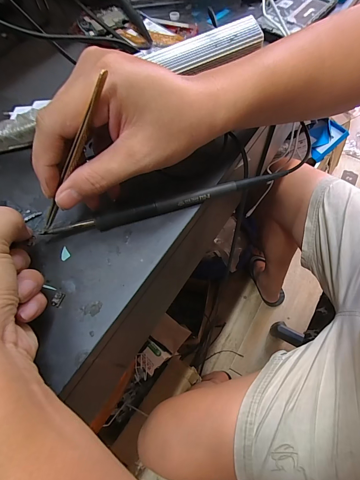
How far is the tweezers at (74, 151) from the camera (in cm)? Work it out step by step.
Edges: (107, 71), (44, 234)
Real size across the view ≈ 12.3 cm
Size in the image = √((107 − 44)² + (234 − 71)²) = 175 px
Focal length ≈ 270 px
Distance from the camera = focal length × real size ÷ size in the image = 270 × 12.3 ÷ 175 = 19.0 cm
